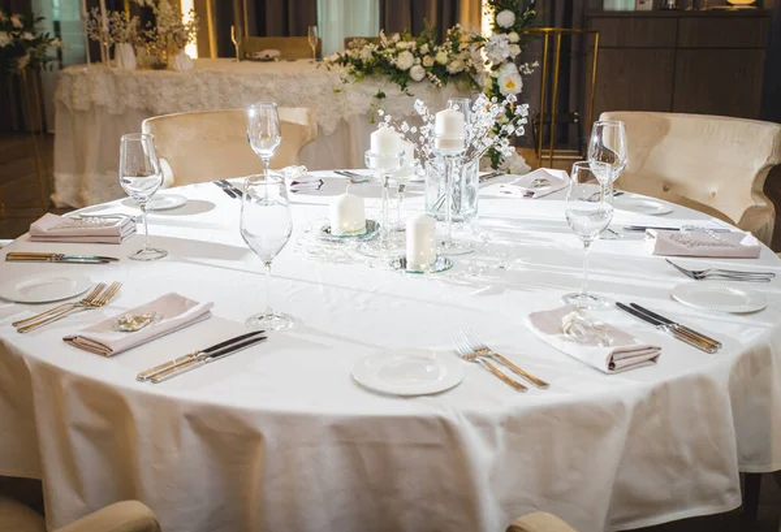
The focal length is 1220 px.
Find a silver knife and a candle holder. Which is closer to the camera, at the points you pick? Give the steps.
Silver knife: at (194, 355), depth ≈ 166.3 cm
Candle holder: at (451, 172), depth ≈ 215.1 cm
Comparison: 166.3 < 215.1
Closer: silver knife
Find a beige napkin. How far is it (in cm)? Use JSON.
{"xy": [154, 331], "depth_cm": 172.3}
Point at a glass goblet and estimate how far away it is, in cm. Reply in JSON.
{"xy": [266, 237], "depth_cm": 171.0}
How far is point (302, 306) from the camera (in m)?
1.845
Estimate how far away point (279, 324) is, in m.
1.768
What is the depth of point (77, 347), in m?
1.701
